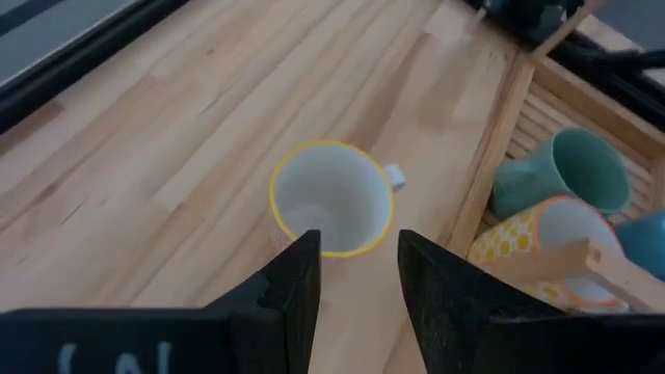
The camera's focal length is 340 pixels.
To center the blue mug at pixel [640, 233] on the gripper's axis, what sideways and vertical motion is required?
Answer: To center the blue mug at pixel [640, 233] on the tool axis, the gripper moves 11.1 inches to the right and 3.6 inches down.
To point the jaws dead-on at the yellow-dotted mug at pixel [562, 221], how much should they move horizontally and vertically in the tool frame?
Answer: The gripper should go 7.1 inches to the right and 2.5 inches down.
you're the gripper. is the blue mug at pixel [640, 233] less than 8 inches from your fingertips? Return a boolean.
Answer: False
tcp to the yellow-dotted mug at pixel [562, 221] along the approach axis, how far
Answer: About 6.2 inches, forward only.
